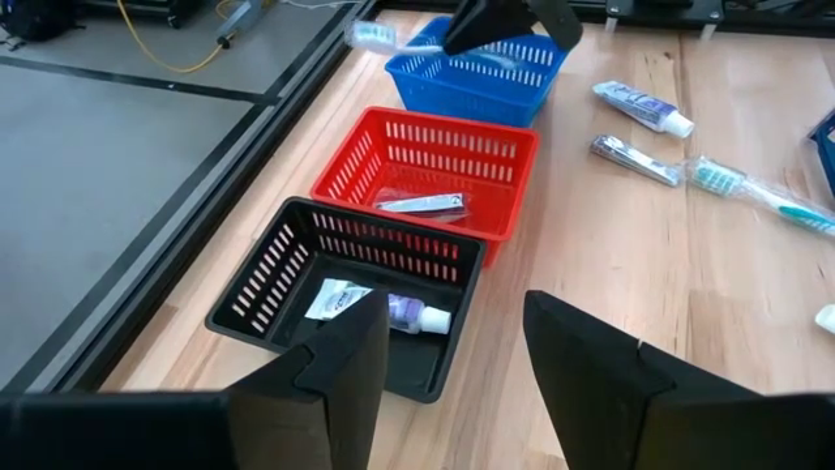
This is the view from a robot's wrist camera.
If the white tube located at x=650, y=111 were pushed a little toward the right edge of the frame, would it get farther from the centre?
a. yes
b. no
a
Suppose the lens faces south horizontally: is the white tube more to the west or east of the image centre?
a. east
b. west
b
